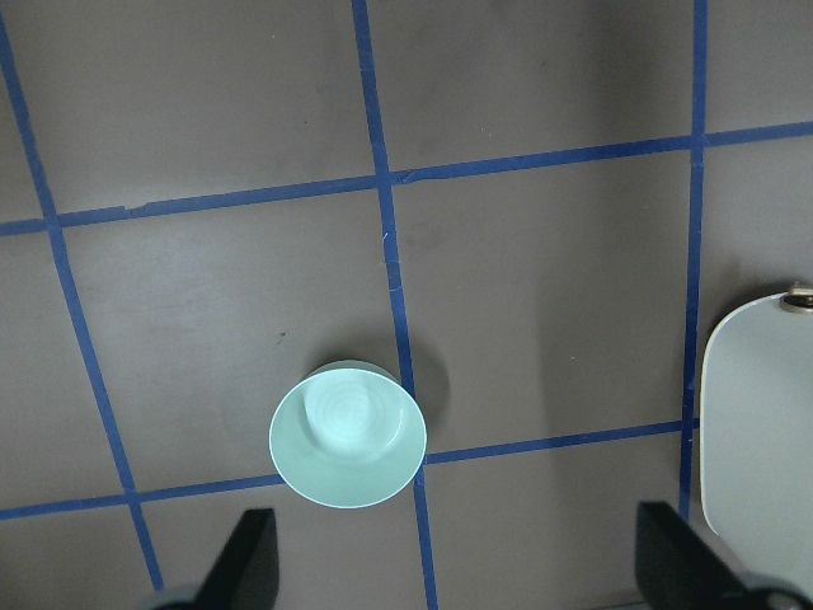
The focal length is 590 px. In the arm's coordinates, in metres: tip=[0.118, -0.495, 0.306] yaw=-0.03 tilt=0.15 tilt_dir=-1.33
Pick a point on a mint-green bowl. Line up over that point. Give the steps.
Mint-green bowl: pixel (348, 428)
Going straight down, the gripper lands at: (408, 286)
Error right in the image ≈ -0.051 m
Error up in the image ≈ -0.121 m
Image right, in the arm's axes = (cos(yaw), sin(yaw)) = (cos(-0.03), sin(-0.03)) = (1.000, -0.030)
Image up, in the arm's axes = (-sin(yaw), cos(yaw)) = (0.030, 1.000)
Move = error right × image right + error up × image up = -0.051 × (1.000, -0.030) + (-0.121) × (0.030, 1.000) = (-0.055, -0.119) m
Goal = tip + move = (0.118, -0.495) + (-0.055, -0.119) = (0.063, -0.614) m
Length of the move = √((-0.055)² + (-0.119)²) = 0.131 m
Lined up to begin with (within 0.02 m)? 0.131 ≥ 0.02, so no
